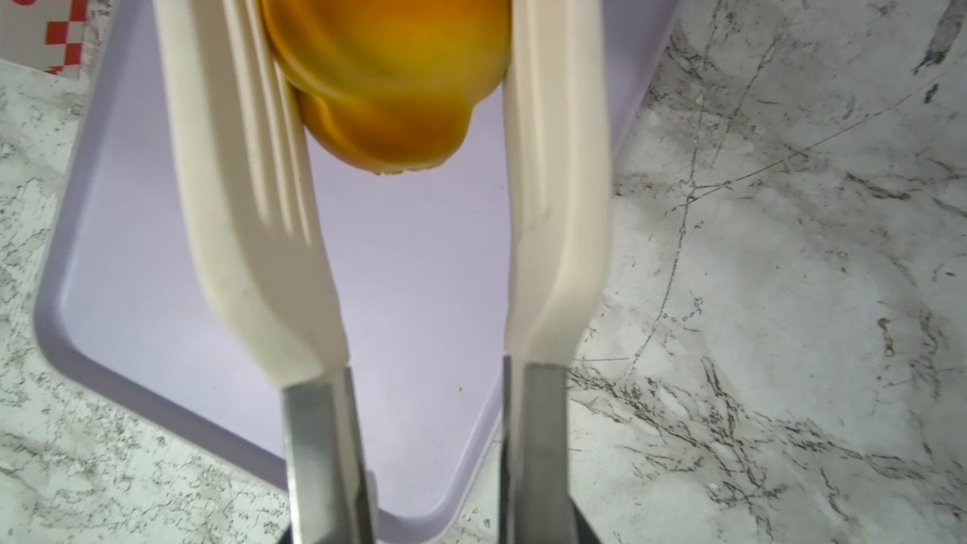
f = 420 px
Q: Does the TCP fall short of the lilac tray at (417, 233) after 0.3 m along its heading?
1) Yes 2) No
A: 2) No
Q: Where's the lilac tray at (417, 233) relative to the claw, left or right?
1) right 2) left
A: 2) left
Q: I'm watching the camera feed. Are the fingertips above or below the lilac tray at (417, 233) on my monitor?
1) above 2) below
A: 2) below
